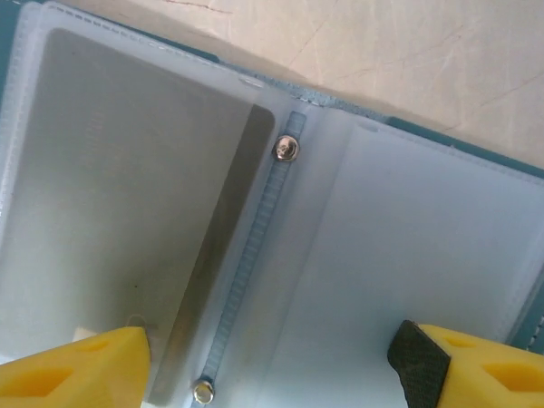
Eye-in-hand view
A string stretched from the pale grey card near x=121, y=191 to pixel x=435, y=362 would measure 8.1 cm.
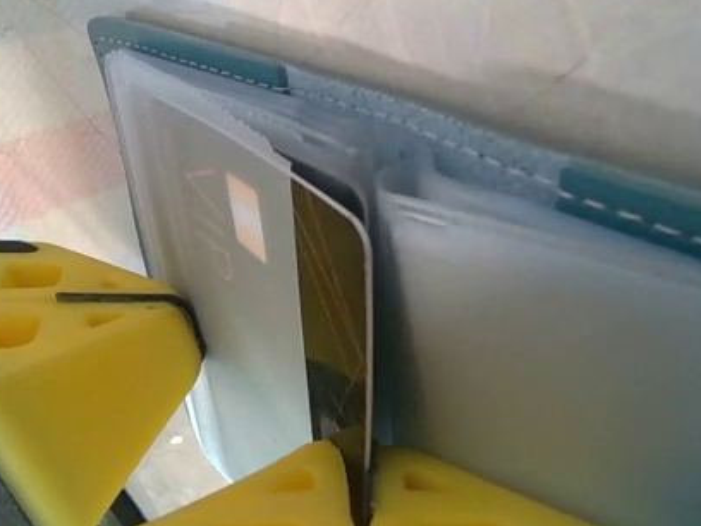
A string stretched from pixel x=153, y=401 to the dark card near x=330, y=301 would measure 4.9 cm.
